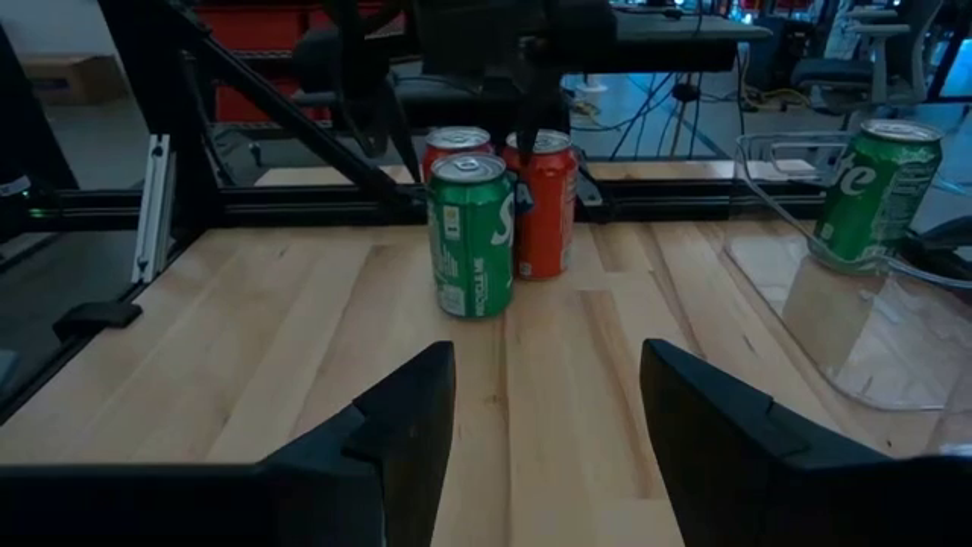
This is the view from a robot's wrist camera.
Input: In the real world, how long is the green can @ (471, 189)?
Output: Somewhere around 0.125 m.
Input: Across, is the green can @ (471, 189) bigger than 0.03 m?
Output: yes
Input: how far away is the green can @ (471, 189) from the camera in this shot
Output: Close to 0.341 m.
